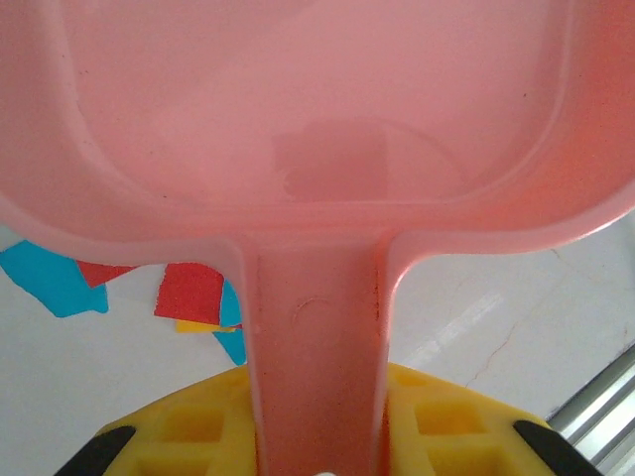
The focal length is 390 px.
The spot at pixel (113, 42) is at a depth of 9.1 centimetres.
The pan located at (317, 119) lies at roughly 9.4 centimetres from the camera.
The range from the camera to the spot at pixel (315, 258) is 6.4 centimetres.
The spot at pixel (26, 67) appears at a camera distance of 8.3 centimetres.
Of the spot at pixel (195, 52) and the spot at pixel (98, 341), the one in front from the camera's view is the spot at pixel (195, 52).
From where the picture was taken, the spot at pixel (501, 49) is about 9.0 centimetres away.
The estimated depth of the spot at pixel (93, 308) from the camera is 28.3 centimetres.
